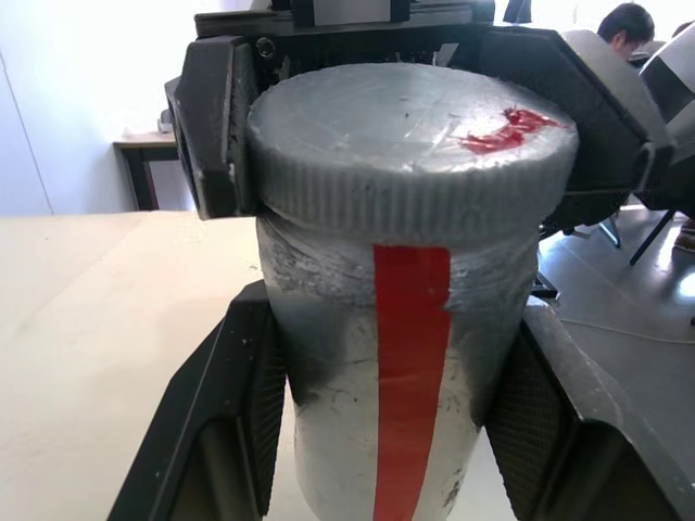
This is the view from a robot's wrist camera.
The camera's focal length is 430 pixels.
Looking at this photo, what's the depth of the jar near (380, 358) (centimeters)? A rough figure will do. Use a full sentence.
The camera is separated from the jar near (380, 358) by 6 centimeters.
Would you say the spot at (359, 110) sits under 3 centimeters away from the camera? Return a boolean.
False
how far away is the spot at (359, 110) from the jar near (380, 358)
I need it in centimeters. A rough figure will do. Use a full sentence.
The straight-line distance between the jar near (380, 358) and the spot at (359, 110) is 4 centimeters.
